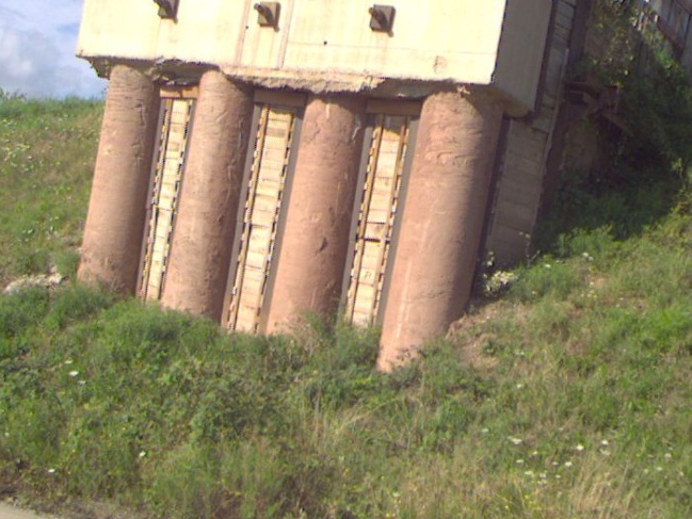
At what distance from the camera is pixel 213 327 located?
1267 cm

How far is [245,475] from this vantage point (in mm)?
6665

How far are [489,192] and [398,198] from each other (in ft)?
3.44

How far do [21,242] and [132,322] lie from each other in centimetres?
371

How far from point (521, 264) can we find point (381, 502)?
212 inches

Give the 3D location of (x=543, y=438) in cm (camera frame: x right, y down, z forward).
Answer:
(178, 155, 940)

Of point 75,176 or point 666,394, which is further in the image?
point 75,176

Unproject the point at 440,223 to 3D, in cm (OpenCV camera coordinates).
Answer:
(102, -37, 1134)

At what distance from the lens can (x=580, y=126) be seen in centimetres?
1294

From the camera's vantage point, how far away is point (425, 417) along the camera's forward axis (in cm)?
977

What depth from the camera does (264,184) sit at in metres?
12.9

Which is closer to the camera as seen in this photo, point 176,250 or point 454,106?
point 454,106

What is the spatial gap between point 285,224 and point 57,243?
3995 mm

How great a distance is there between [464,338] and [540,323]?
814 mm

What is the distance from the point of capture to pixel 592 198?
1247 cm

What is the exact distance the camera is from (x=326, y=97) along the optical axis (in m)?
12.3

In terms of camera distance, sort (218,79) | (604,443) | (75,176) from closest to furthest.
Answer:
(604,443)
(218,79)
(75,176)

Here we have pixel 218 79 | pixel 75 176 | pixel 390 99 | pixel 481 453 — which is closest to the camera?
pixel 481 453

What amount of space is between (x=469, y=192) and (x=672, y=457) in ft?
12.2

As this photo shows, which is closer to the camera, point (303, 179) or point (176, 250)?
point (303, 179)

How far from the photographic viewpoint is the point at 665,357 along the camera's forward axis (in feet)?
33.5

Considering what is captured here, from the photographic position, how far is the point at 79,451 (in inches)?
299

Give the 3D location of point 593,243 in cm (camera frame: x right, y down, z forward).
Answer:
(282, -17, 1204)
